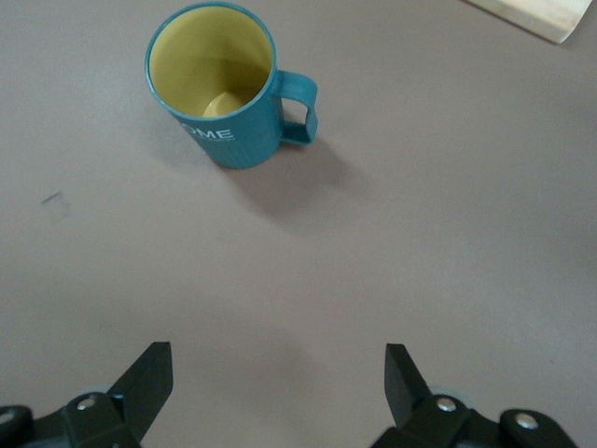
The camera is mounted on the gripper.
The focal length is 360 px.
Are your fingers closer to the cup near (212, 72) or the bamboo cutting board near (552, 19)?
The hand is nearer to either the cup near (212, 72) or the bamboo cutting board near (552, 19), and that one is the cup.
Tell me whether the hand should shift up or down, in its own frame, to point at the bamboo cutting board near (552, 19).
For pointing at the bamboo cutting board near (552, 19), the required vertical shift in the tool frame is up.
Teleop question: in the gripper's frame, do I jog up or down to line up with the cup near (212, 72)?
For pointing at the cup near (212, 72), the required vertical shift in the tool frame is up.
